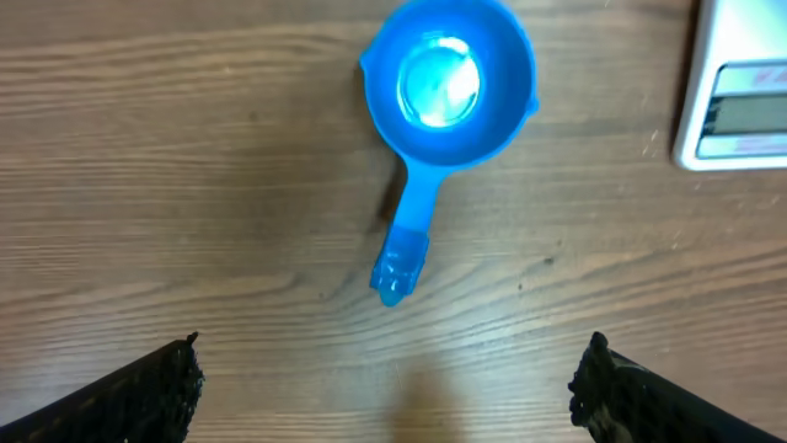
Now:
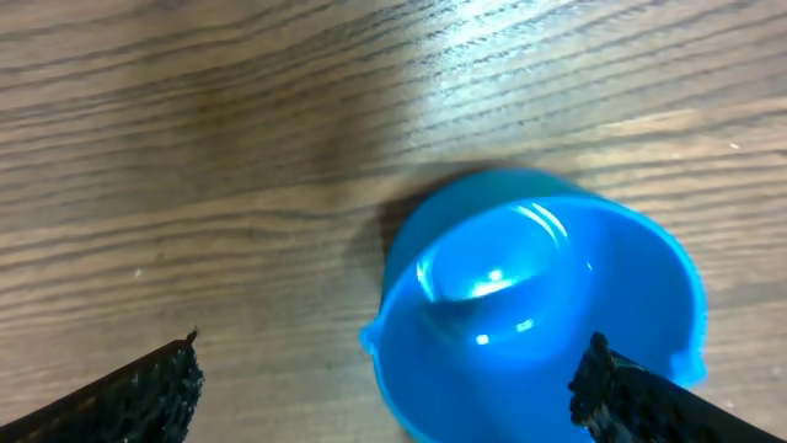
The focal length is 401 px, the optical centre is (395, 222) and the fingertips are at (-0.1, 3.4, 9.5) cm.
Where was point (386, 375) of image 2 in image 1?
[372, 95]
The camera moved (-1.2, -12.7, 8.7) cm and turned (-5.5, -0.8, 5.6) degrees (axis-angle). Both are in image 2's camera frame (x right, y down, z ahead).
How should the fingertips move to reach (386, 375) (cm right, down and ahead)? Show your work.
Match in image 1: (372, 95)
Lens distortion: small
With the camera's turn undone = (372, 95) rotated by (5.5, 0.8, -5.6) degrees = (362, 54)
Disparity in y = 54 - 375 = -321 px
Pixels from centre = 54 - 222 = -168 px
Depth = (focal length * move down - pixels from centre * move ahead) / disparity = (401 * (-12.7) - (-168) * 8.7) / (-321) = (-5092.7 - (-1461.6)) / (-321) = -3631.1 / (-321) = 11.3 cm
Right of the camera = (x - centre x) * depth / focal length = (386 - 395) * 11.3 / 401 = -0.3 cm
Down from the camera = (y - centre y) * depth / focal length = (375 - 222) * 11.3 / 401 = 4.3 cm
From the fingertips = (right, down, depth) - fingertips = (-0.3, 4.3, 11.3) - (-0.1, 3.4, 9.5) = (-0.2, 0.9, 1.8) cm
Between the fingers? maybe
